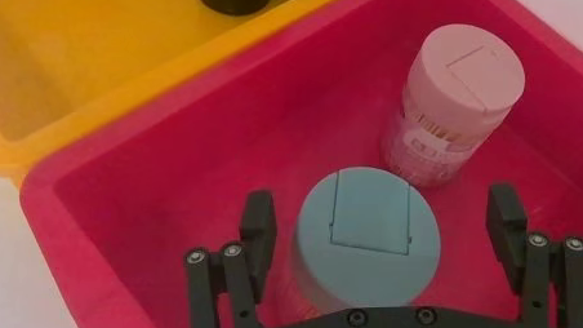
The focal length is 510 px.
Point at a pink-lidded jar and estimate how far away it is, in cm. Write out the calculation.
Pixel: (455, 106)
Endpoints: (408, 75), (489, 135)
Apparent size = sqrt((489 - 408)^2 + (135 - 75)^2) = 101 px
Real size: about 4.5 cm
Distance = focal length * real size / apparent size = 510 * 4.5 / 101 = 22.7 cm
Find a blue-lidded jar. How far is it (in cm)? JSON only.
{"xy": [370, 234], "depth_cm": 16.6}
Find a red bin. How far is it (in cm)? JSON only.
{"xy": [192, 171], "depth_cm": 23.5}
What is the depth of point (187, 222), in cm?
23.4
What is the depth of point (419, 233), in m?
0.170
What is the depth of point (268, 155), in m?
0.262
